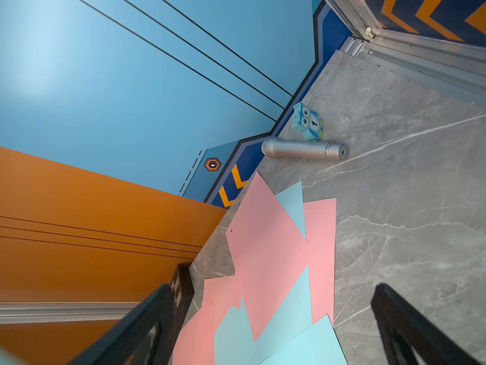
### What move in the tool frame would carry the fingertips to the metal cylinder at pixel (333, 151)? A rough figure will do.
In the end effector's own frame, reaching the metal cylinder at pixel (333, 151) takes a move of 10 cm to the right, 3 cm down and 26 cm forward.

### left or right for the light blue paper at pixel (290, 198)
That's right.

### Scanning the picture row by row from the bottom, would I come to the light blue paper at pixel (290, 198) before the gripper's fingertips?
No.

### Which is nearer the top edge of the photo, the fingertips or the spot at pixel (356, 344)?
The fingertips are closer to the top edge than the spot at pixel (356, 344).

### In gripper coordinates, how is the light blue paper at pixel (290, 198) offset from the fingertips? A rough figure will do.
Move 3 cm to the right, 14 cm down and 31 cm forward.

